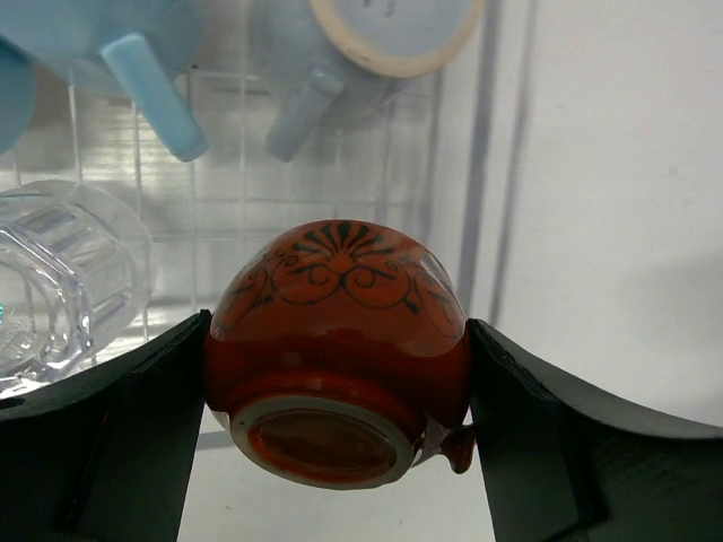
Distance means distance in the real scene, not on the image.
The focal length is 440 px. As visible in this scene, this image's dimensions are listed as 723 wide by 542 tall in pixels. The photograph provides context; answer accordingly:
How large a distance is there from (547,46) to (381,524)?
1.316ft

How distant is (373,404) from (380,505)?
12.42 inches

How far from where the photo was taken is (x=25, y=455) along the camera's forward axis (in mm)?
62

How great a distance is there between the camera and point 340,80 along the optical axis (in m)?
0.170

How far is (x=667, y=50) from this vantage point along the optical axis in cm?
34.6

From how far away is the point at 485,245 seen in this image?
0.340 m

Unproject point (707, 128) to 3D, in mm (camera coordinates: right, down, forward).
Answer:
(300, -126, 377)

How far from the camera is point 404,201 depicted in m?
0.313

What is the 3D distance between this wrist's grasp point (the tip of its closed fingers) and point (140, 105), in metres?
0.104

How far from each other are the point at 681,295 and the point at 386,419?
432mm

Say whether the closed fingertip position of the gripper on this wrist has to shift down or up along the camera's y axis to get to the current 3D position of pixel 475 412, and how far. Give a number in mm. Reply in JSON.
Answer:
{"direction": "down", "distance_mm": 24}

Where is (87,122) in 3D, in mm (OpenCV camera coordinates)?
(-154, -85, 247)

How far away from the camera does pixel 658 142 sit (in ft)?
1.198

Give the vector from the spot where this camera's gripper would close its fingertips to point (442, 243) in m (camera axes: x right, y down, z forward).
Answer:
(0.067, -0.040, 0.180)

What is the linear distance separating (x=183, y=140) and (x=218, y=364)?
0.330ft

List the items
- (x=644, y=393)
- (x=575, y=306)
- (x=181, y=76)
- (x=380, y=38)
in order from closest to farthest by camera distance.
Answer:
(x=380, y=38) < (x=181, y=76) < (x=575, y=306) < (x=644, y=393)

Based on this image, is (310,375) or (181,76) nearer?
(310,375)

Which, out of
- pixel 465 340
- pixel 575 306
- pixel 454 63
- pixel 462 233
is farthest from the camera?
pixel 575 306

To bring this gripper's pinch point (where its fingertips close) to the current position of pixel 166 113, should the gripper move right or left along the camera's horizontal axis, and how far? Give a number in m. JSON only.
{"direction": "left", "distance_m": 0.064}

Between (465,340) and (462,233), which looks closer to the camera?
(465,340)

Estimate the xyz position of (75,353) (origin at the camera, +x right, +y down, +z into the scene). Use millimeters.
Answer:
(-100, 28, 154)

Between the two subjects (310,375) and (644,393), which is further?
(644,393)

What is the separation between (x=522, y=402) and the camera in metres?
0.095

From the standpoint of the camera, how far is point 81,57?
136 mm

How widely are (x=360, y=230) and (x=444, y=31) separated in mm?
81

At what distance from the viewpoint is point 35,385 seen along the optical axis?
5.97 inches

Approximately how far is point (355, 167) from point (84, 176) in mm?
163
